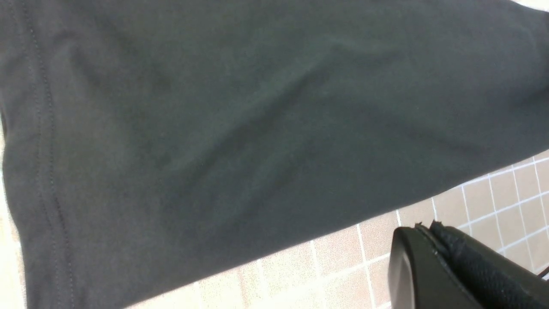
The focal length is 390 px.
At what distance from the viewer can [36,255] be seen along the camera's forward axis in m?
0.22

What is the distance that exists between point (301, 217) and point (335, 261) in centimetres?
6.0

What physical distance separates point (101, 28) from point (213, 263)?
0.556 feet

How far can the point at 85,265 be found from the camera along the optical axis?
22.7cm

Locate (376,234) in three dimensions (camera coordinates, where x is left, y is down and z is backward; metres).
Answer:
(-0.096, 0.070, -0.342)

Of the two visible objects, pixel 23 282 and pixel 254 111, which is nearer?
pixel 23 282

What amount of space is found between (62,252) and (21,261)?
21 mm

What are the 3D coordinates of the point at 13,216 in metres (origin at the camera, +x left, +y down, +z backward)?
(0.143, 0.035, -0.221)

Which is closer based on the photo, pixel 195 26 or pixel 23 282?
pixel 23 282

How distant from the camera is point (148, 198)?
9.68 inches

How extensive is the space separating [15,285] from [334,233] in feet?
0.73

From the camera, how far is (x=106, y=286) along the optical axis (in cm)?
22.8

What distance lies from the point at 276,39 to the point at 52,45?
0.15 meters

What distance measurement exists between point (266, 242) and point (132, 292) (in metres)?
0.09

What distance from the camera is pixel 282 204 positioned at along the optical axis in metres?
0.28

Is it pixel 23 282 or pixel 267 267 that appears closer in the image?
pixel 23 282

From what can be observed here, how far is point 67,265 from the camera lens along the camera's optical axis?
0.23 metres

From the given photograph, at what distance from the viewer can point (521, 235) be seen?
0.43 m

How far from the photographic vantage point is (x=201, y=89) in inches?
10.67

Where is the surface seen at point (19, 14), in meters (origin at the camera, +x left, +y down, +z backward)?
(0.144, -0.082, -0.229)

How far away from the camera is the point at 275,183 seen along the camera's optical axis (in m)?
0.28
